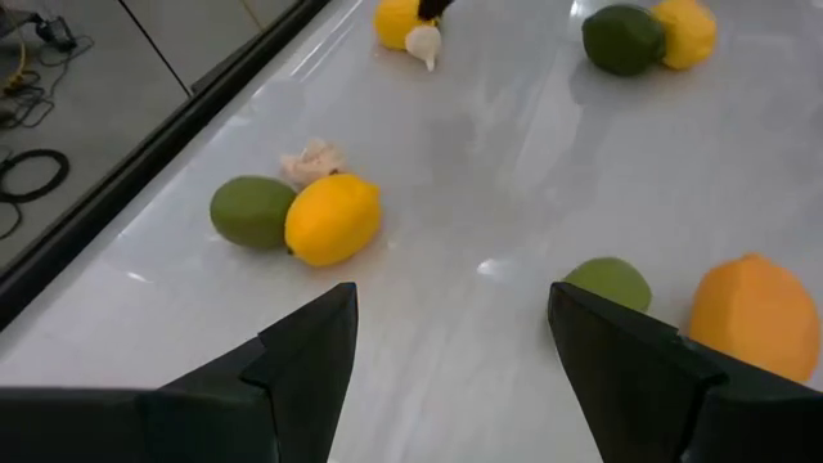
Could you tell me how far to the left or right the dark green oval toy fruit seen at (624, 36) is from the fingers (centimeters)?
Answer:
Right: 16.7cm.
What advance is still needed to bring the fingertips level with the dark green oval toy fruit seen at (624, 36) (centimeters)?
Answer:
29.3cm.
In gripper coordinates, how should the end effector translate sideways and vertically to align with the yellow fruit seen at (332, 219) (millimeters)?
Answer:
Left: 61mm / down: 23mm.
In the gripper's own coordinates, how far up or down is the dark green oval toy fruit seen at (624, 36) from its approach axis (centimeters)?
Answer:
Up: 9.5cm.
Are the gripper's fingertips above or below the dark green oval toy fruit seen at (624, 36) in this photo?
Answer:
Below.
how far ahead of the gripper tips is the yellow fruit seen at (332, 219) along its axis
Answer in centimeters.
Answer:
14.8cm.
